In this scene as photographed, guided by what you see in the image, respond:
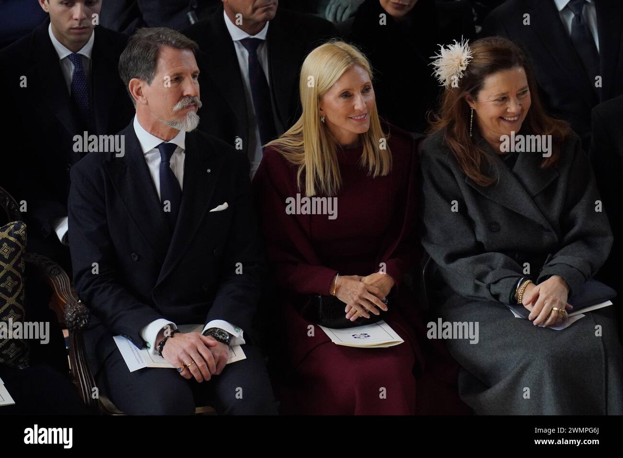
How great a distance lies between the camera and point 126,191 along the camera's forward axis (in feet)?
19.2

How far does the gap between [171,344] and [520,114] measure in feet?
5.46

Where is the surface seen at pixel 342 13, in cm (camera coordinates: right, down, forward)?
(15, -103, 778)

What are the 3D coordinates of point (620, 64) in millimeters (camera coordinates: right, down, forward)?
(1396, -743, 7328)

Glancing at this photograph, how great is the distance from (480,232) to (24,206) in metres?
1.85

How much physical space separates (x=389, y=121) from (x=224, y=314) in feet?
5.54

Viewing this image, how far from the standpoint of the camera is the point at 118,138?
6.05 metres

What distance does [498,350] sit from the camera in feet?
19.5

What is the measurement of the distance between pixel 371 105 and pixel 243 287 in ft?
2.94

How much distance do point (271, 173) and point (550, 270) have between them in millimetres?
1157

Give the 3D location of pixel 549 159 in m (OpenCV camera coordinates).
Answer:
(0.92, -0.27, 6.28)

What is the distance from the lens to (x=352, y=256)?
647 centimetres

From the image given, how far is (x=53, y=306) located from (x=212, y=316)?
79 cm

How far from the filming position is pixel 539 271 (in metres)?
6.25

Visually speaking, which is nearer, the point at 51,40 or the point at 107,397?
the point at 107,397

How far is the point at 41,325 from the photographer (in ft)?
19.5

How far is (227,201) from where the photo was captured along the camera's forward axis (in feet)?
19.9

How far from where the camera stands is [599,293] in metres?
6.01

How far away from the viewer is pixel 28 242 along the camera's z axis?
6.60 meters

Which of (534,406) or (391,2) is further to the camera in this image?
(391,2)

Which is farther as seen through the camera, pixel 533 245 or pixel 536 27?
pixel 536 27
